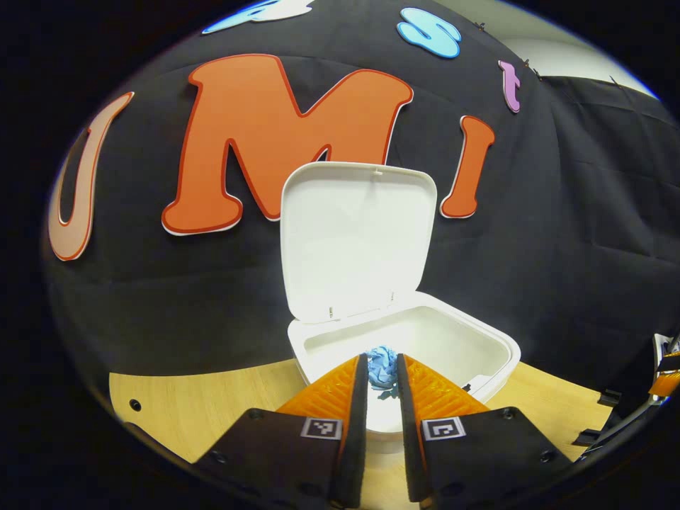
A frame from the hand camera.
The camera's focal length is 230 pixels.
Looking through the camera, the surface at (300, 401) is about eight centimetres away.
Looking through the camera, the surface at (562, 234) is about forty-six centimetres away.
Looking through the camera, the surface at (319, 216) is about twenty-two centimetres away.
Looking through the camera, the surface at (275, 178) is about twenty-nine centimetres away.
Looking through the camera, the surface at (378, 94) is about twenty-eight centimetres away.
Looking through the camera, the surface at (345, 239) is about twenty-five centimetres away.
